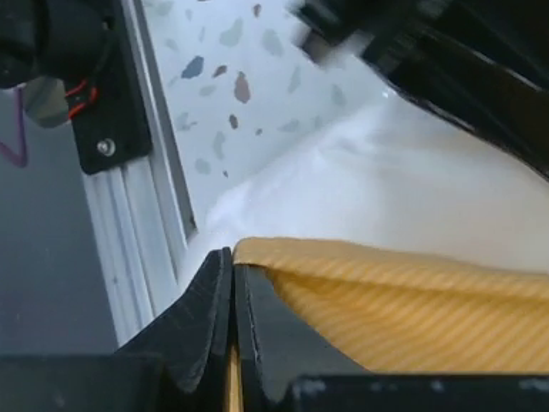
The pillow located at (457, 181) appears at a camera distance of 7.9 in.
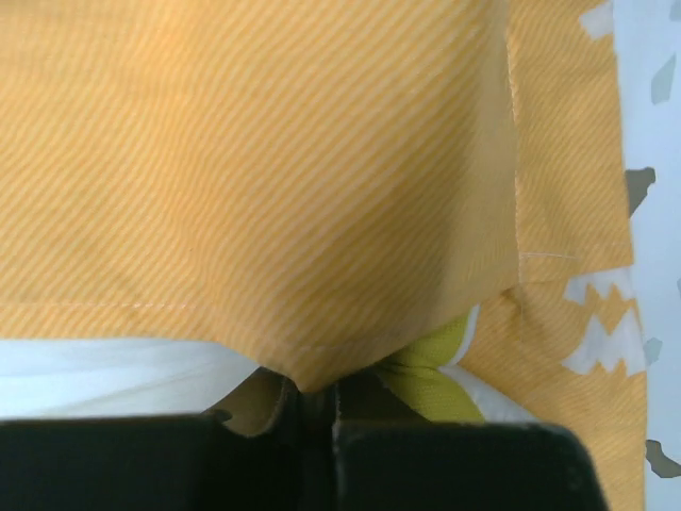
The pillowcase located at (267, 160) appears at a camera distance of 3.4 in.
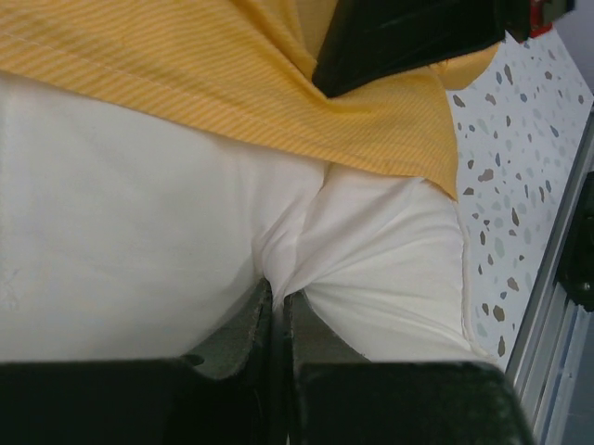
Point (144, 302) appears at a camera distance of 4.6 in.
